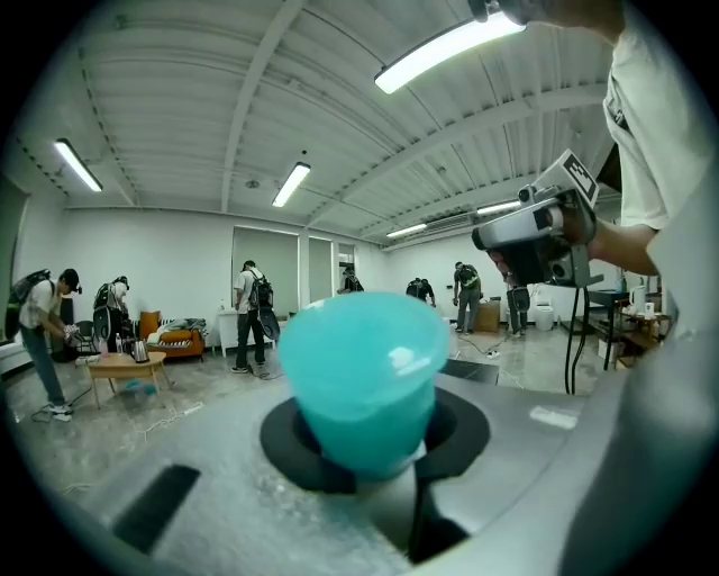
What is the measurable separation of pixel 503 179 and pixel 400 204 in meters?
2.207

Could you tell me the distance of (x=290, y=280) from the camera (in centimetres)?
411.5

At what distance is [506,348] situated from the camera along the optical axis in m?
2.283

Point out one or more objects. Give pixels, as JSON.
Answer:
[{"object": "teal cup", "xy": [360, 384]}]

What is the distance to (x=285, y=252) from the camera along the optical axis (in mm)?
4056

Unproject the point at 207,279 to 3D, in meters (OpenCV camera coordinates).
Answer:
(-3.189, -0.125, 2.707)

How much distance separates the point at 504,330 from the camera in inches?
130.16

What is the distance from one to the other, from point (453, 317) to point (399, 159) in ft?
14.272

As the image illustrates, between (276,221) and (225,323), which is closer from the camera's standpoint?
(225,323)

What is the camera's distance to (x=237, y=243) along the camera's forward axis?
10.581ft

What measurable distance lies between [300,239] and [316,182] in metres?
1.903

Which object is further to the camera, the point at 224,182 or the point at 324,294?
the point at 324,294

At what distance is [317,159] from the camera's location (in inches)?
82.22

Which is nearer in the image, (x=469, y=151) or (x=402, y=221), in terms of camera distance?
(x=469, y=151)

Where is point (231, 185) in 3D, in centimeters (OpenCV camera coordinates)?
(-232.5, -176.0, 226.0)

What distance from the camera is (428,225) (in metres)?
4.496

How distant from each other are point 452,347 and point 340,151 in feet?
11.828

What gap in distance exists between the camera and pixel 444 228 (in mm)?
4379
